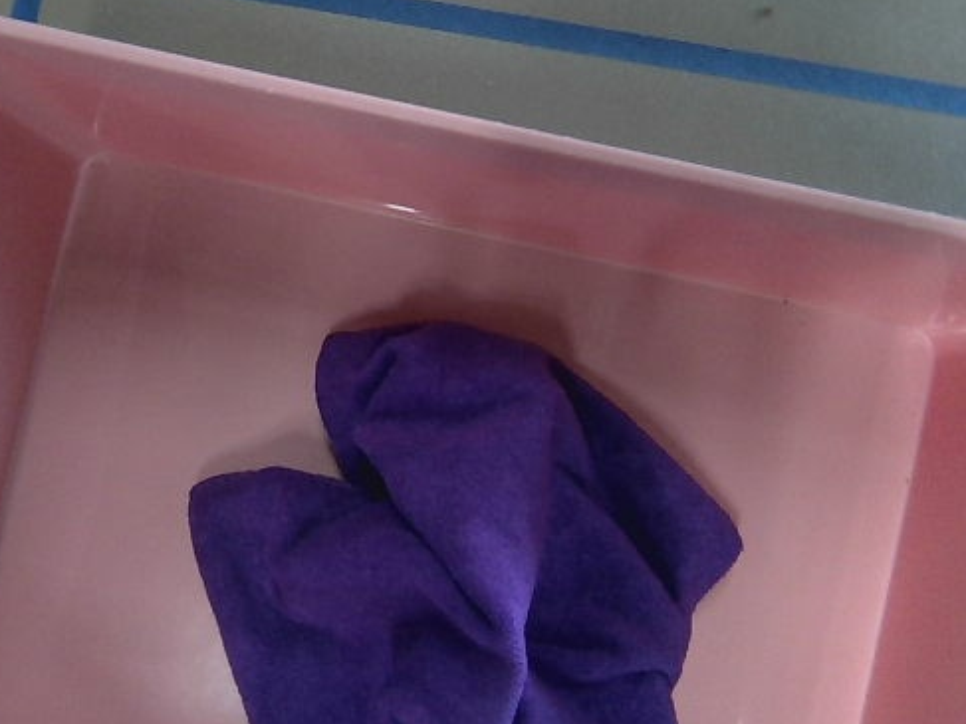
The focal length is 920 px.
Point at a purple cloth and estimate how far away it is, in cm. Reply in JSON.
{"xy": [483, 609], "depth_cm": 26.4}
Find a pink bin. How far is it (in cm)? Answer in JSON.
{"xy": [4, 350], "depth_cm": 30.5}
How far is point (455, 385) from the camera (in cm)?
28.5
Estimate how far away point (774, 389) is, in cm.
31.7
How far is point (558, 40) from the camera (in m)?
0.328
